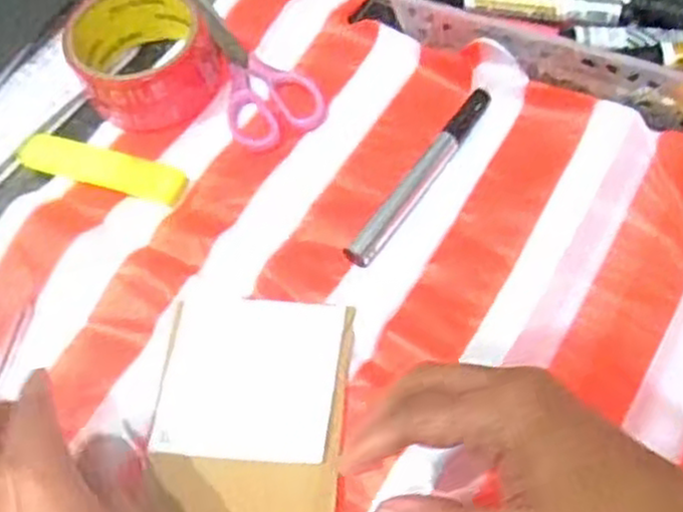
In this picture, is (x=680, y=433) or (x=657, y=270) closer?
(x=680, y=433)

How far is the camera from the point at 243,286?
1.474 ft

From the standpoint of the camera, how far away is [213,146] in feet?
1.616

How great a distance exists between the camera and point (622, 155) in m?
0.442

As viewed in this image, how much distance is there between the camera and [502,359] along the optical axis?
400mm

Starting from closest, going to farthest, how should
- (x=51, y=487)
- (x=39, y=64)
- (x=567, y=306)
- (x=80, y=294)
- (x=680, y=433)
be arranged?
(x=51, y=487)
(x=680, y=433)
(x=567, y=306)
(x=80, y=294)
(x=39, y=64)

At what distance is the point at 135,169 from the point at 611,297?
294mm

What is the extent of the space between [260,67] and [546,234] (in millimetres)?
218

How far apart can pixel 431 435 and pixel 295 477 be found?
127 mm

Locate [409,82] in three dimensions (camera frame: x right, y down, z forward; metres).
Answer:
(0.043, -0.110, 0.494)

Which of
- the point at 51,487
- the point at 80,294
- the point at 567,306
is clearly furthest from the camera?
the point at 80,294

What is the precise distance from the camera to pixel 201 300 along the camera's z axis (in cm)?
44.6

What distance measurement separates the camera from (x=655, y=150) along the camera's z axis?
435 millimetres

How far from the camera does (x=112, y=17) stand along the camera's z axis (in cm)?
51.7

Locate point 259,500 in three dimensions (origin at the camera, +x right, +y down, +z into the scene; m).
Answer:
(-0.039, 0.118, 0.380)

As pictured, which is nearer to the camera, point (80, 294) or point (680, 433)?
point (680, 433)

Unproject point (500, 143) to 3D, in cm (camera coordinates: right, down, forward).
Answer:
(9.5, -6.8, 46.4)

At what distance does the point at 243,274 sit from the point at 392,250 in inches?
3.40

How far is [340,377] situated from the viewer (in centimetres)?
41.0

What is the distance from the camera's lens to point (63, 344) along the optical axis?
1.455 ft

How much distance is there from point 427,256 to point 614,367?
0.382ft

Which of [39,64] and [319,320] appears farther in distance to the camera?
[39,64]

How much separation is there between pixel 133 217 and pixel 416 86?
7.55 inches
